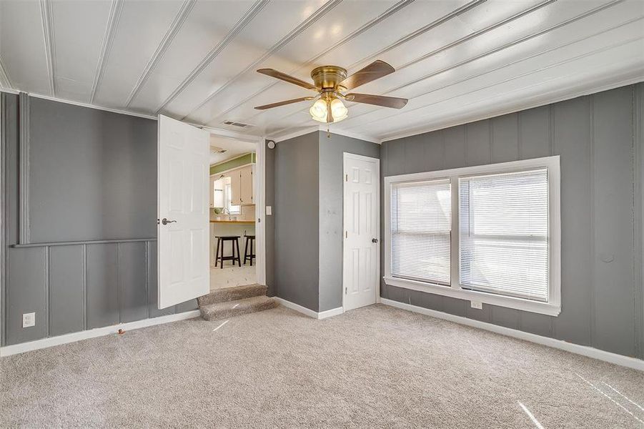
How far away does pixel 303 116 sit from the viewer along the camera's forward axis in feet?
11.8

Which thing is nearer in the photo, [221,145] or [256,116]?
[256,116]

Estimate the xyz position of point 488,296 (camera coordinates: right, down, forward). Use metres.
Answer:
(1.82, 0.89, 3.52)

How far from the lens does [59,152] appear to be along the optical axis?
310cm

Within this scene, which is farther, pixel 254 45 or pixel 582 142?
pixel 582 142

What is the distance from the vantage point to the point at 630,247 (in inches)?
105

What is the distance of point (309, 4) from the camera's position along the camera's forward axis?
170cm

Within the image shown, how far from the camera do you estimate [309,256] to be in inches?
161

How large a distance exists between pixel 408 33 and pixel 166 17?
4.64 ft

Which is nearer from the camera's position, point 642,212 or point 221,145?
point 642,212

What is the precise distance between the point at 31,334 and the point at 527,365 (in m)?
4.39

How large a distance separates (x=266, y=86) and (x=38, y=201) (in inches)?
93.8

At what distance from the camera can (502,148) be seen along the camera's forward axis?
3455mm

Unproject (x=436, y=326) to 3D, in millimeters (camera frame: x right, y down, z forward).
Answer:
(1300, 1271, 3660)

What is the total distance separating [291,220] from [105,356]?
8.00 ft

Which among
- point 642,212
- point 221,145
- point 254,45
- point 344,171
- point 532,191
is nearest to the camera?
point 254,45

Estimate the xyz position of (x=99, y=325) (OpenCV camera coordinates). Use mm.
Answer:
(-2276, 1138, 3297)

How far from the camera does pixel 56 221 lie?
3.08 metres

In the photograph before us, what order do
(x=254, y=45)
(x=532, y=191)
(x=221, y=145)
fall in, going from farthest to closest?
(x=221, y=145) > (x=532, y=191) > (x=254, y=45)

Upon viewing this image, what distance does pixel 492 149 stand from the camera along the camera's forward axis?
353cm

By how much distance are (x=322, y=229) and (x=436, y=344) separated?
1.77m

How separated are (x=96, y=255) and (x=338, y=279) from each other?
2.70 m

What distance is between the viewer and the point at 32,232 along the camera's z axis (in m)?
2.96
